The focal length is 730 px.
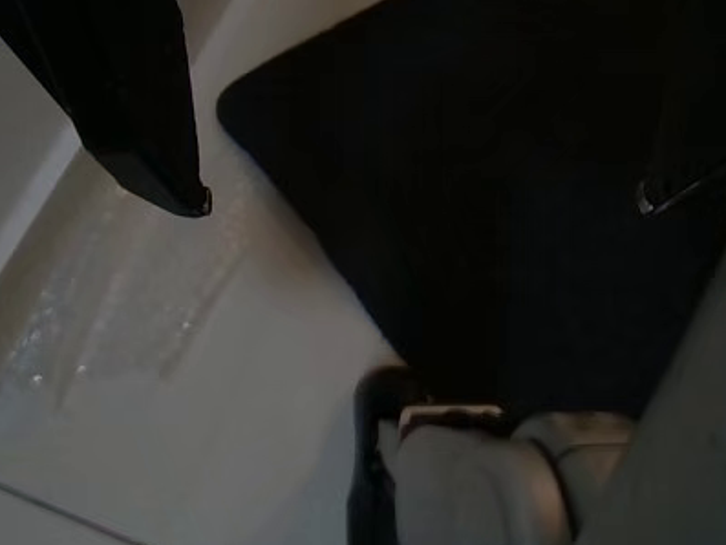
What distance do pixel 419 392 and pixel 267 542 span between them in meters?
0.170

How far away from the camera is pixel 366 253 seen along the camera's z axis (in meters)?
0.644

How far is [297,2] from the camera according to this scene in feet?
2.400

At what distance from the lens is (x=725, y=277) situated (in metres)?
0.136

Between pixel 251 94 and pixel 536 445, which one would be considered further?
pixel 251 94

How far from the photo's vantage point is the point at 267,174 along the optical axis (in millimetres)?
660

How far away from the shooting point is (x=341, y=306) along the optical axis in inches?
24.90

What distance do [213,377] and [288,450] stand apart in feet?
0.283

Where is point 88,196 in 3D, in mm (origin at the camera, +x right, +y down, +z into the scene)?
(-238, -65, 629)

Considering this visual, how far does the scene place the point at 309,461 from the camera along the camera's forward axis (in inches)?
23.14

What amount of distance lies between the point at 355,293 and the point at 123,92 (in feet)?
1.831

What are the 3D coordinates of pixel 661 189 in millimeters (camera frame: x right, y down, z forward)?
(47, -13, 113)

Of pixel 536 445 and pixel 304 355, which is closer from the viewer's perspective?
pixel 536 445

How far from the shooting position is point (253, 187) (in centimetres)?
65.7

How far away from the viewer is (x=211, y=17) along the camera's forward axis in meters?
0.694

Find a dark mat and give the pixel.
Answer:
(547,150)

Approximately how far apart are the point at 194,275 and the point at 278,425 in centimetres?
14.7
